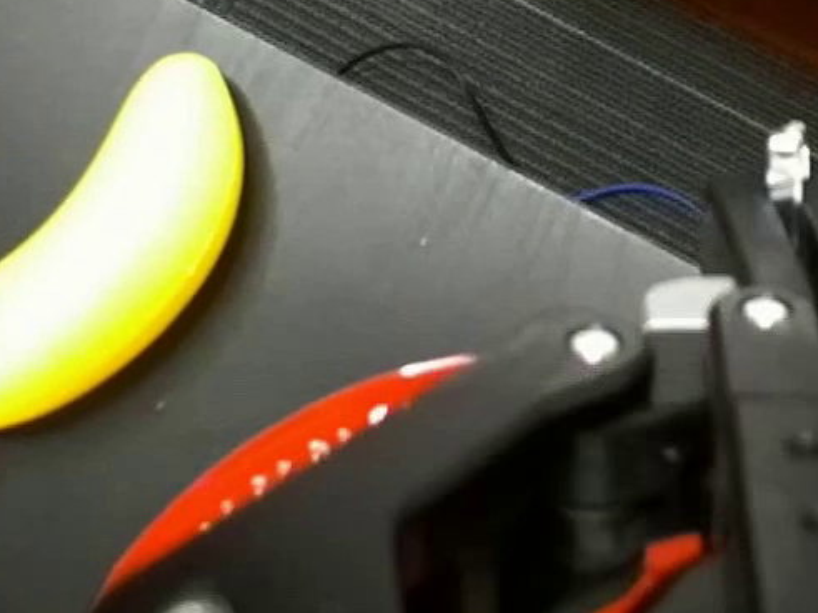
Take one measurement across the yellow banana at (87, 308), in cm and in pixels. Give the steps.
Real size ≈ 3.1 cm
Edge pixels: (23, 239), (134, 358)
Size in the image = √((134 − 23)² + (358 − 239)²) = 163 px
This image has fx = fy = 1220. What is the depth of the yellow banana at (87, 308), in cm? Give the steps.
Distance from the camera = focal length × real size / size in the image = 1220 × 3.1 / 163 = 23.2 cm
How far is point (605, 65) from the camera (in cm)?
104.9
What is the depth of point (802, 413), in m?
0.10
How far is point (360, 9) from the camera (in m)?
1.07
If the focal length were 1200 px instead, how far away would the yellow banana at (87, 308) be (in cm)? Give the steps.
Distance from the camera = focal length × real size / size in the image = 1200 × 3.1 / 163 = 22.8 cm
